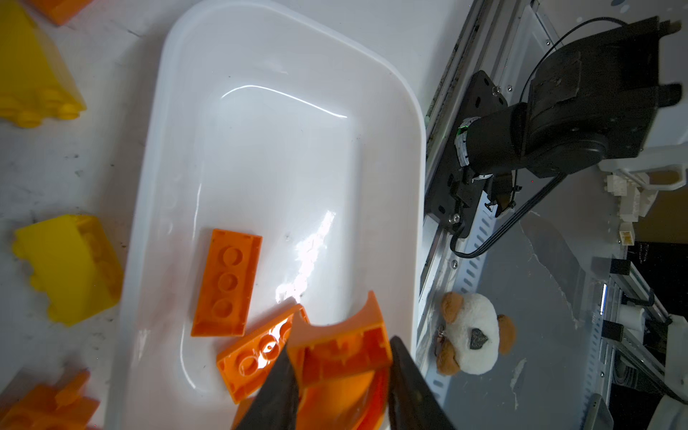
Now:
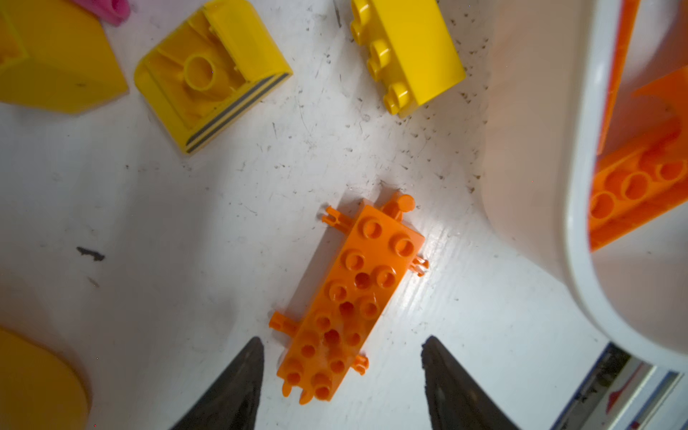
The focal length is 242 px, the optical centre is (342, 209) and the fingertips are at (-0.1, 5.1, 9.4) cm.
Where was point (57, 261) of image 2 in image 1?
out of view
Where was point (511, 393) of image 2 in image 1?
out of view
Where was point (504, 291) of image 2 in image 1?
out of view
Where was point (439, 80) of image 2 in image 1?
[85, 310]
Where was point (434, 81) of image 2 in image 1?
[80, 310]
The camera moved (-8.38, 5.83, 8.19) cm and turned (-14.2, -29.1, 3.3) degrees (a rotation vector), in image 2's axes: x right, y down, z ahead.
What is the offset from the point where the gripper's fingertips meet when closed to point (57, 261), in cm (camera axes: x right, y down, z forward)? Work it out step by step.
In image 1: out of view, so can't triangulate
Depth: about 13.6 cm
Right of the camera: about -16.1 cm
Down from the camera: about 2.7 cm
Offset = (right, down, depth) - fingertips = (-16.1, 2.7, 13.6) - (-0.1, 5.1, 9.4) = (-16.0, -2.4, 4.2) cm
Would closing now pinch that exact spot? no
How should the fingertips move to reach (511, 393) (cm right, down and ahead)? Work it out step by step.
In image 1: out of view, so can't triangulate
Depth: about 14.6 cm
Right of the camera: about 10.2 cm
Down from the camera: about 10.4 cm
Offset = (right, down, depth) - fingertips = (10.2, 10.4, 14.6) - (-0.1, 5.1, 9.4) = (10.3, 5.3, 5.2) cm
Would closing now pinch that exact spot? no
